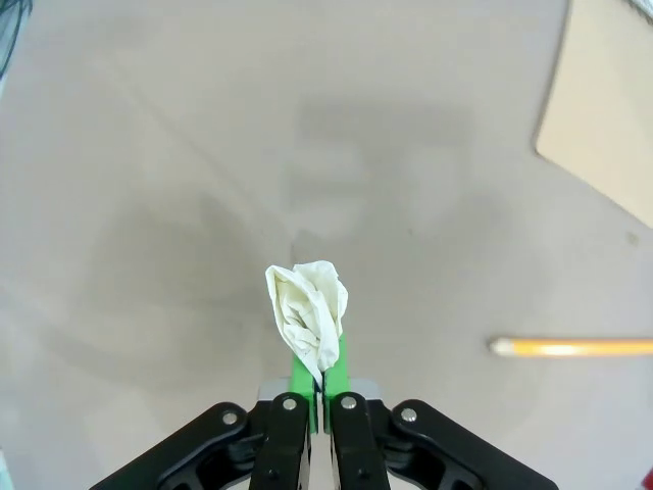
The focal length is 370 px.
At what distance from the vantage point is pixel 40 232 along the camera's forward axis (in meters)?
0.178

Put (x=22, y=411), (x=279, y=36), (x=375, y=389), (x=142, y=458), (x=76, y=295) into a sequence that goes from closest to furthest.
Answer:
(x=142, y=458)
(x=375, y=389)
(x=279, y=36)
(x=76, y=295)
(x=22, y=411)

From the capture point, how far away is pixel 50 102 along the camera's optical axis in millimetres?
162

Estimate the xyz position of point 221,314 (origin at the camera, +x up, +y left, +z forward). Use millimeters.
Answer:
(-31, 53, 182)

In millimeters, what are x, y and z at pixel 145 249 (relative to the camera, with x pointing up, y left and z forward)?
(2, 94, 177)

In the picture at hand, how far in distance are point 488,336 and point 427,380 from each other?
4.0 cm

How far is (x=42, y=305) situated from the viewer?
0.187 m

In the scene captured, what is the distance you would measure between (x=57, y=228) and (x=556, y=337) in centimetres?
29.4

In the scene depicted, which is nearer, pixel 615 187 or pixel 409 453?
pixel 409 453

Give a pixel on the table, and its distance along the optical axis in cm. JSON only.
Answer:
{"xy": [153, 153], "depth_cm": 16.7}

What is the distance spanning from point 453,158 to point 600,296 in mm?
122

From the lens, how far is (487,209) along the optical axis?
0.167m

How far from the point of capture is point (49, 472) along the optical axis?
21.9cm

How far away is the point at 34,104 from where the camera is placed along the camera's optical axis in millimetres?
162

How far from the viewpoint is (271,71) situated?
158 millimetres

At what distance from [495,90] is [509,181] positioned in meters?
0.045

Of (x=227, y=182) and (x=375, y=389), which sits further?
(x=227, y=182)

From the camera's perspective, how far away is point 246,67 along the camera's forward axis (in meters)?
0.158
